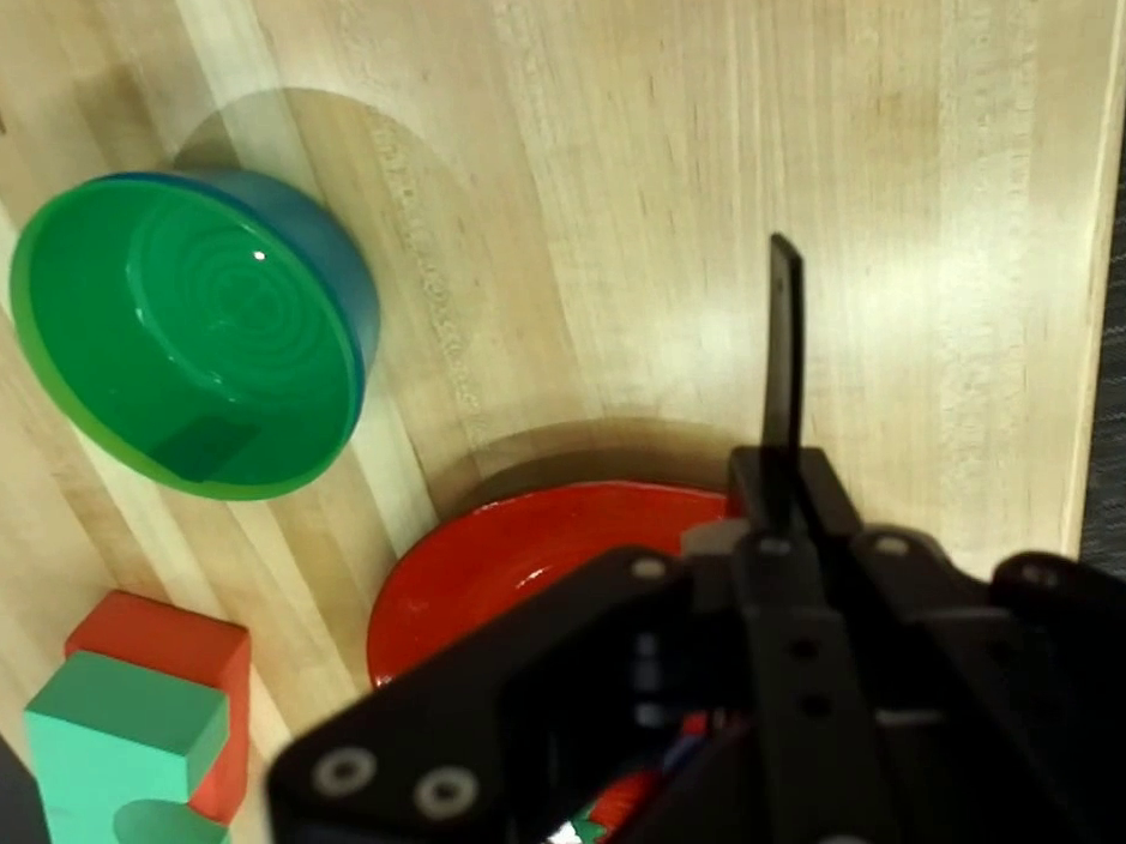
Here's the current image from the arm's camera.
1. the green bowl, width
A) 7.3cm
B) 12.1cm
B
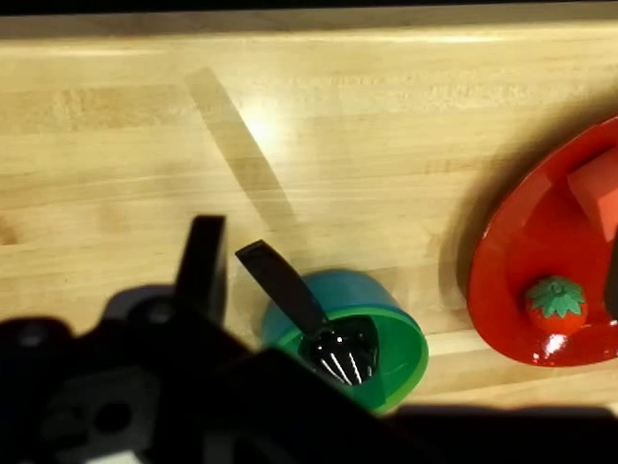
2. the strawberry-like toy, width
A) 2.3cm
B) 1.1cm
C) 4.6cm
D) 9.1cm
C
